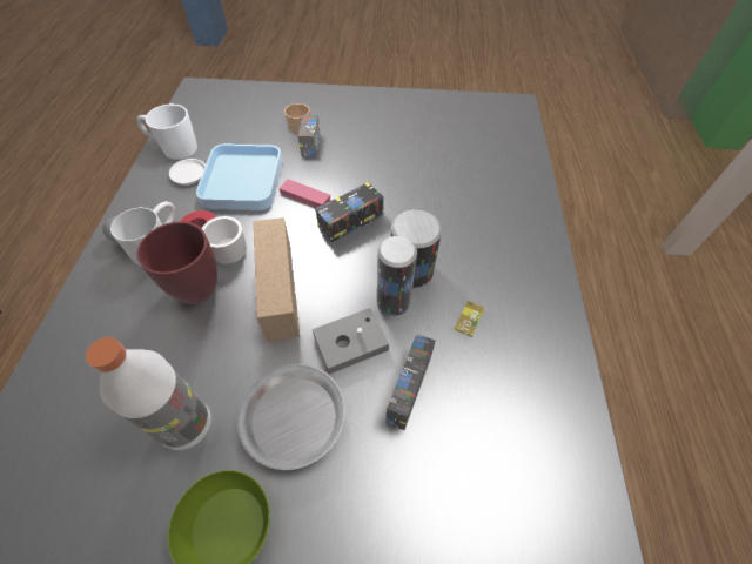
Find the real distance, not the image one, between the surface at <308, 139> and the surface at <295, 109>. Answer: 5in.
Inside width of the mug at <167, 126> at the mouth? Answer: 3in.
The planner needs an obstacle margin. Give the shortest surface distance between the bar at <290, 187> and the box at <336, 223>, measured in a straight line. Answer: 1in.
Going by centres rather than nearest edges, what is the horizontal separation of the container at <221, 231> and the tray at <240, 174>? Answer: 7in.
